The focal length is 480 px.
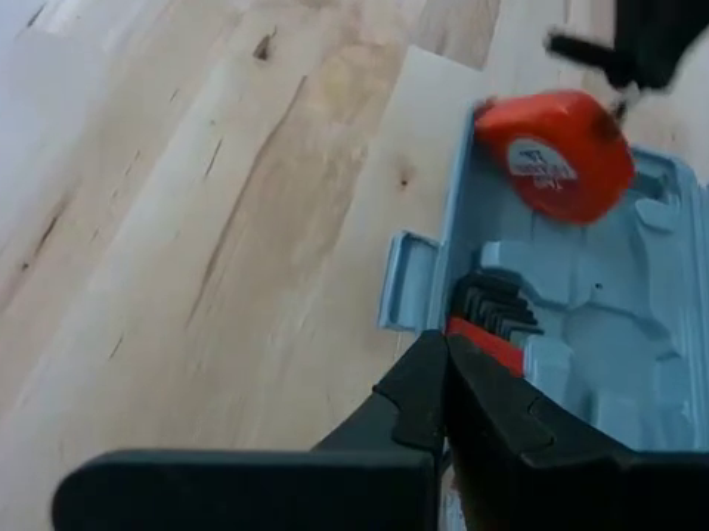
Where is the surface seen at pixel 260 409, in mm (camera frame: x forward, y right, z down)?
(185, -35, 55)

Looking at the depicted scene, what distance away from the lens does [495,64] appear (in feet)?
0.879

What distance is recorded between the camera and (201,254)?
206 millimetres

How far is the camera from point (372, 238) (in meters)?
0.218

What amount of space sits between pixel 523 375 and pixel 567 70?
0.632 ft

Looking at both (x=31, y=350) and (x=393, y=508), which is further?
(x=31, y=350)

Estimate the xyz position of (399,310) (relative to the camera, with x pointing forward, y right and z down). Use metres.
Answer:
(0.177, 0.017, 0.017)

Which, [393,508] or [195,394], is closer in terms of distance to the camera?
[393,508]

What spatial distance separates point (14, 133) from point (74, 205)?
0.147 ft

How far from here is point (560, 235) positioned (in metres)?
0.222

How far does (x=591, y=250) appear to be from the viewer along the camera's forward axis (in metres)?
0.219

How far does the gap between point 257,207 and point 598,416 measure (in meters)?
0.170

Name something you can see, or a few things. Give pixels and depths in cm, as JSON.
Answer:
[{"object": "red tape measure", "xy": [554, 155], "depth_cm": 19.7}]

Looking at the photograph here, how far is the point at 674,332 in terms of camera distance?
19.8 cm

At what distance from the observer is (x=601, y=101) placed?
26.8 centimetres

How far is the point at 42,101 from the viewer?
22.5 centimetres

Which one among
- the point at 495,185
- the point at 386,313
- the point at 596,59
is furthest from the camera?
the point at 495,185

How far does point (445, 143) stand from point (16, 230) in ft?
0.629
